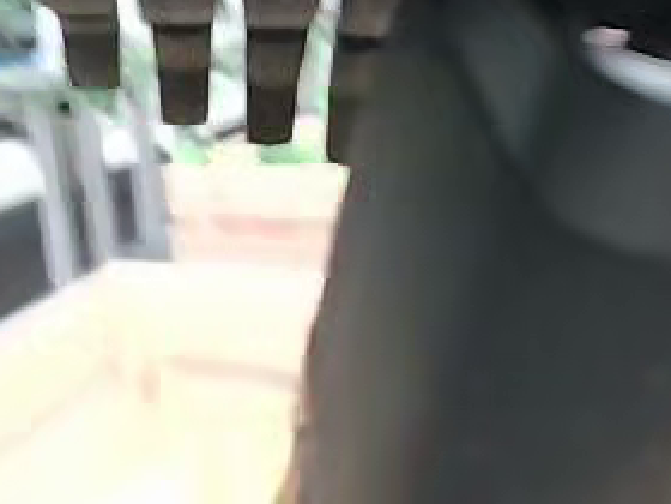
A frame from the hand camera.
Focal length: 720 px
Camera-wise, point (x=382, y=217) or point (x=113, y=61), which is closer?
point (x=382, y=217)
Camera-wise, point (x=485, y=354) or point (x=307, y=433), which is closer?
point (x=485, y=354)
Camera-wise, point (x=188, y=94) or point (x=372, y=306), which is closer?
point (x=372, y=306)
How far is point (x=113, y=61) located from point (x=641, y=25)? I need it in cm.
around 9.5 centimetres
